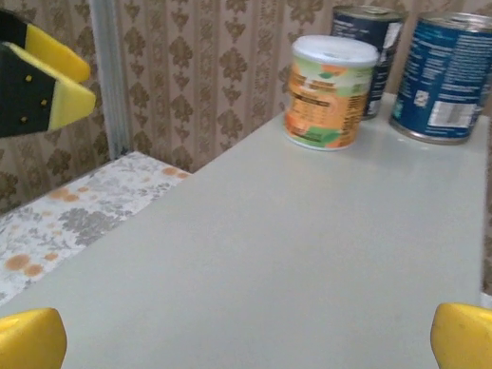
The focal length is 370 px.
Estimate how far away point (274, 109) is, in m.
0.771
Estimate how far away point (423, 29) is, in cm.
34.4
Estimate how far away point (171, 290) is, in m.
0.197
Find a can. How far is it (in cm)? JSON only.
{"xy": [457, 48], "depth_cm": 32.6}
